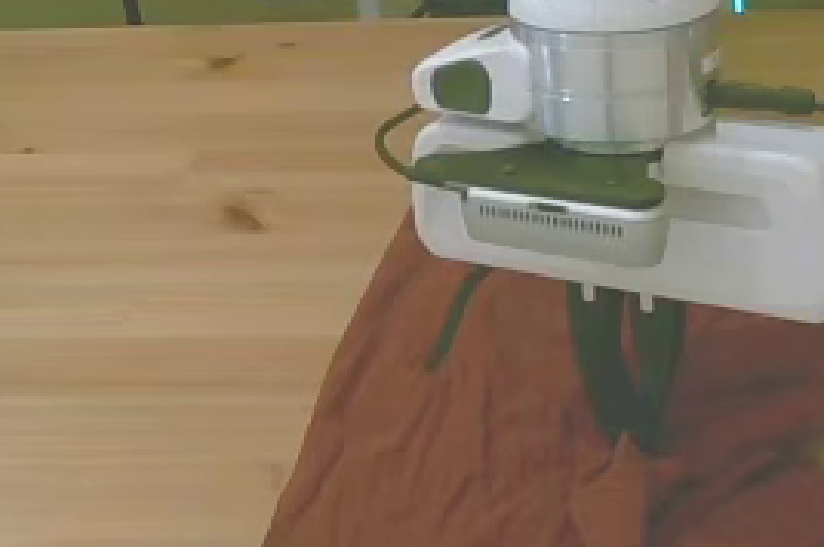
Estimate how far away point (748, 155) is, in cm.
48.1
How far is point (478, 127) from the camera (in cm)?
52.8
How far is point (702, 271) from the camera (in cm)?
50.7
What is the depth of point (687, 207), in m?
0.504
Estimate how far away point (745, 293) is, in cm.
50.1
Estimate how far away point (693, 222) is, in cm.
50.3
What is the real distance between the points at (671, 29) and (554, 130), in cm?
6.3
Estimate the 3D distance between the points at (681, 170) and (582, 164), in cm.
4.1
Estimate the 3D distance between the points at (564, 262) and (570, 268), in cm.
0.4
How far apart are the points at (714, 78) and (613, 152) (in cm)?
5.2
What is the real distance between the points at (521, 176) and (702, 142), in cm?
9.0
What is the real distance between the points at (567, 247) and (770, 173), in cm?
10.3
